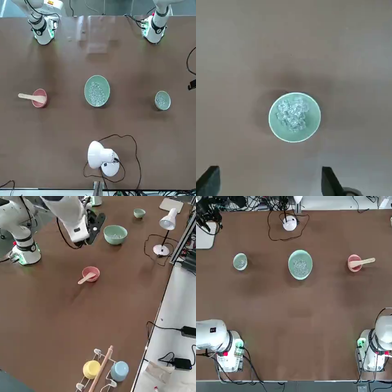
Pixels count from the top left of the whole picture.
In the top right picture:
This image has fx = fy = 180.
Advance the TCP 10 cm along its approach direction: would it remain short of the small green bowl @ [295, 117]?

Yep.

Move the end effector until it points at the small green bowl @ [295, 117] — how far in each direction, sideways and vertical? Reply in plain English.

Move 3.7 cm to the right and 0.1 cm up to align with the small green bowl @ [295, 117].

